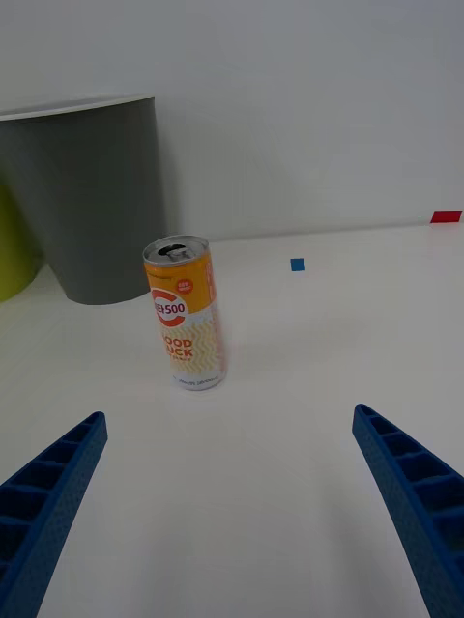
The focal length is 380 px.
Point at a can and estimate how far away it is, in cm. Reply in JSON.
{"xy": [187, 315], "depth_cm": 29.7}
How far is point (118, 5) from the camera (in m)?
0.46
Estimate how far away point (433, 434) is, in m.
0.28
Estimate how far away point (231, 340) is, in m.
0.40
